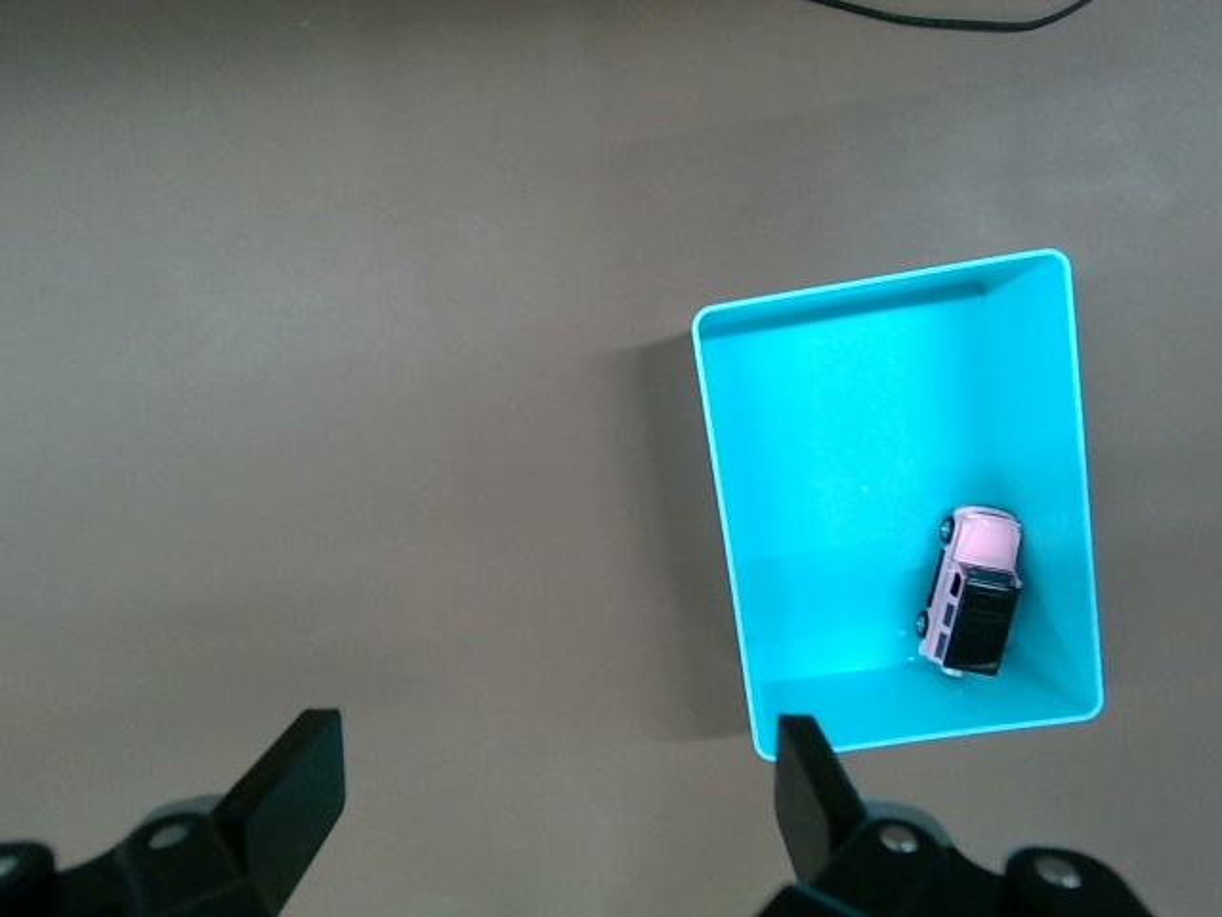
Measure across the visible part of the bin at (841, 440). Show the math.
Real size ≈ 23.4 cm
Edge pixels: (724, 534), (1087, 482)
Size in the image = √((1087 − 724)² + (534 − 482)²) = 367 px
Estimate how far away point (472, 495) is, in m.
0.55
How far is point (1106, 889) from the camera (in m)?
0.09
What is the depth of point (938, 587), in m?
0.52
